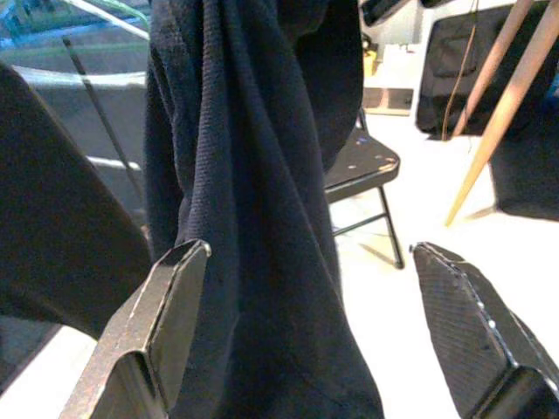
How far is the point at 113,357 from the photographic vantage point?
6.4cm

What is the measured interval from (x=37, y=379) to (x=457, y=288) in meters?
1.12

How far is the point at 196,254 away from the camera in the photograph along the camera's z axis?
94 mm

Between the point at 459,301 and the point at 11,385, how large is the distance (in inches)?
45.54

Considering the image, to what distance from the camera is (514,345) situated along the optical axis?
67 millimetres

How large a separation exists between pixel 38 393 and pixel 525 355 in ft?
3.65

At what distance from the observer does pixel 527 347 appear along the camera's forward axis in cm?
6.8

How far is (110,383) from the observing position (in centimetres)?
6.1

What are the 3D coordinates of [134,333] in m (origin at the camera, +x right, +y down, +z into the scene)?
(-0.029, 0.025, 0.069)

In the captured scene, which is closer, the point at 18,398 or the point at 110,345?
the point at 110,345

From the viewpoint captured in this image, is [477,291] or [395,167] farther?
[395,167]

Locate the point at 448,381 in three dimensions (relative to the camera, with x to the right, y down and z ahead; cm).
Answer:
(4.1, 4.3, 8.6)

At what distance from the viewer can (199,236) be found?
119mm

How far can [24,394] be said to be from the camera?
2.831ft

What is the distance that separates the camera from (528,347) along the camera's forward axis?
0.07 metres

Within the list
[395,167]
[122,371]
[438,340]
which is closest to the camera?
[122,371]

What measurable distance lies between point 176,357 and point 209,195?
5.5 centimetres
